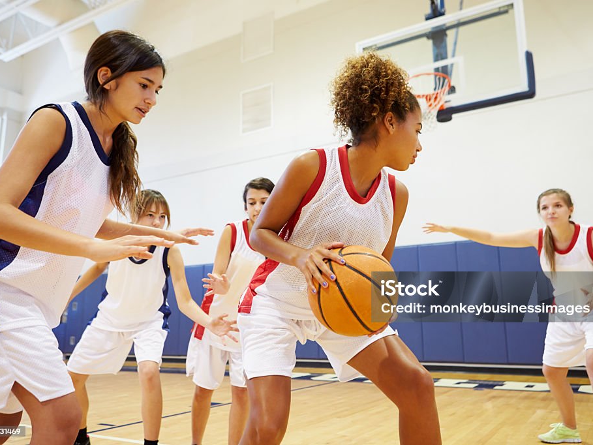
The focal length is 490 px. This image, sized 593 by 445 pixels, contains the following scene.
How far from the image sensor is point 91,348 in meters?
2.97

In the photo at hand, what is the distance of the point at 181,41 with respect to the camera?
930cm

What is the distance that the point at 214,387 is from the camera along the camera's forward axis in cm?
278

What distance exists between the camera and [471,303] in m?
6.01

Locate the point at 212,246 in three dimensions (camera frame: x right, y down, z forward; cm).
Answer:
(-145, 43, 858)

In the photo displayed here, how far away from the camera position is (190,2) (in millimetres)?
9220

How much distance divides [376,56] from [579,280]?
222 cm

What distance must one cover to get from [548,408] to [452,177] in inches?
133

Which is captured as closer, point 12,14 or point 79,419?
point 79,419

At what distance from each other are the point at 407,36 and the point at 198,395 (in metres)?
4.70

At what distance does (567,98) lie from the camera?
5910mm

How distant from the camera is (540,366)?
18.1 feet

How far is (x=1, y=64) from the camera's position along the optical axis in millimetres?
10798

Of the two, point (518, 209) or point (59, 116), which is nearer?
point (59, 116)

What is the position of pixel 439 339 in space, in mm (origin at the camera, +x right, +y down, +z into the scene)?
(1771, 1451, 6064)

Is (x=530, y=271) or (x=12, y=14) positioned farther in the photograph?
(x=12, y=14)

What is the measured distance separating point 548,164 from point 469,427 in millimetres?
3836

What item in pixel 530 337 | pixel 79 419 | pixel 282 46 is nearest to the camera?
pixel 79 419

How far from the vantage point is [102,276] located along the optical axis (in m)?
9.47

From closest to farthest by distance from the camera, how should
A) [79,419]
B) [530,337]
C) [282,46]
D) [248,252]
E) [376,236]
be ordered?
[79,419]
[376,236]
[248,252]
[530,337]
[282,46]

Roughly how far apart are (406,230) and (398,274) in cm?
79

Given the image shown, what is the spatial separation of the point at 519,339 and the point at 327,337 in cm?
464

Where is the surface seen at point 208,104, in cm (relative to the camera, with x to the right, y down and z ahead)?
(-160, -215, 899)
